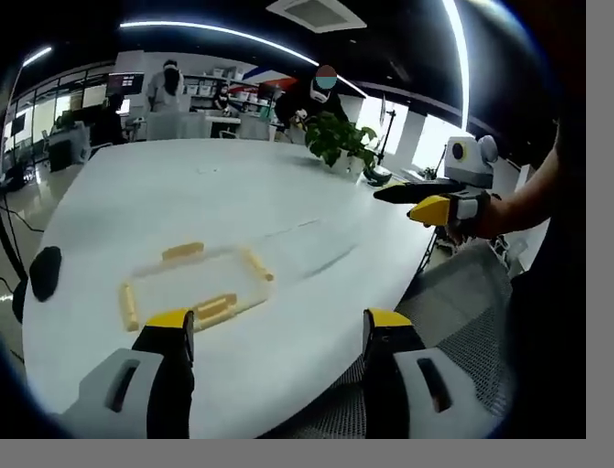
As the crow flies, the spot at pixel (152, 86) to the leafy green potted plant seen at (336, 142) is 238.6 centimeters.
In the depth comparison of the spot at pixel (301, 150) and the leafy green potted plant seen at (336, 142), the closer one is the leafy green potted plant seen at (336, 142).
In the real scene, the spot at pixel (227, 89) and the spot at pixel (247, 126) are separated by 287.9 centimeters, point to point.
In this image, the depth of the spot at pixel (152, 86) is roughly 150.2 centimeters.
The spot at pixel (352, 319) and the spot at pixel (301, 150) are 122.1 centimeters apart.
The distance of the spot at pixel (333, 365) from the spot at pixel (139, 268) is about 27.7 centimeters.
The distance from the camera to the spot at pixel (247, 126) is 252.0 centimeters.
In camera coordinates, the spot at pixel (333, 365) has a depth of 16.6 centimeters.
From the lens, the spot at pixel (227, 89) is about 412.8 centimeters away.
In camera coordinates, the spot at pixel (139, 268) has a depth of 20.9 centimeters.
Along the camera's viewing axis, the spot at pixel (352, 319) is 23.0 centimeters out.
